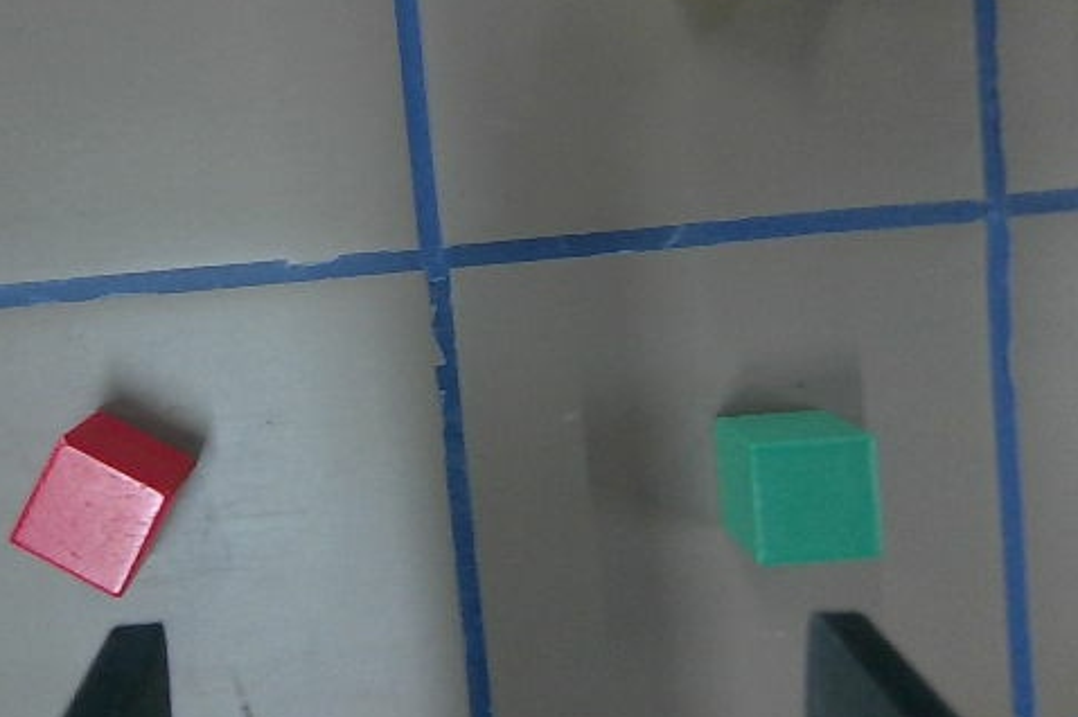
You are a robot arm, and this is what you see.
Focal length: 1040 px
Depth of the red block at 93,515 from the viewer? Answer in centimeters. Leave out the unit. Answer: 39.9
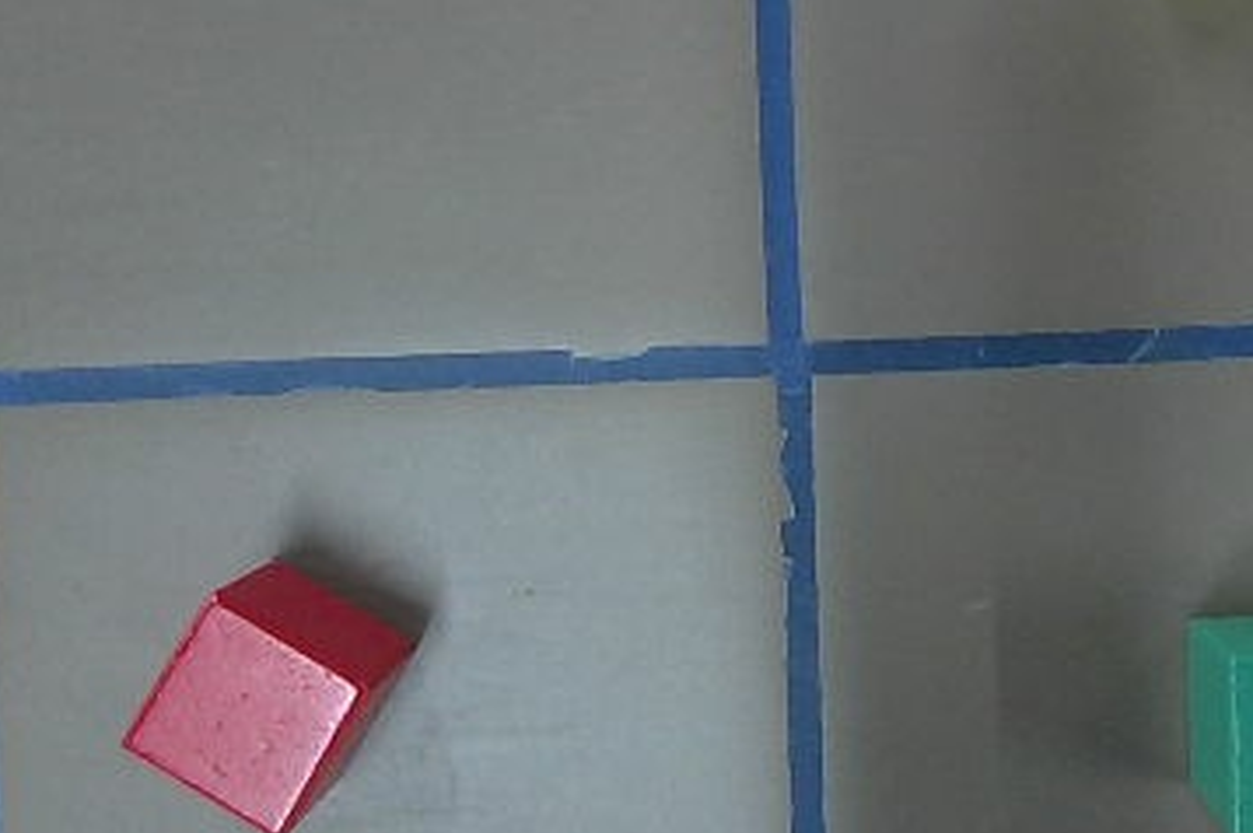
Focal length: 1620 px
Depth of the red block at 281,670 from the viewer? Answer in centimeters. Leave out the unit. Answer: 42.5
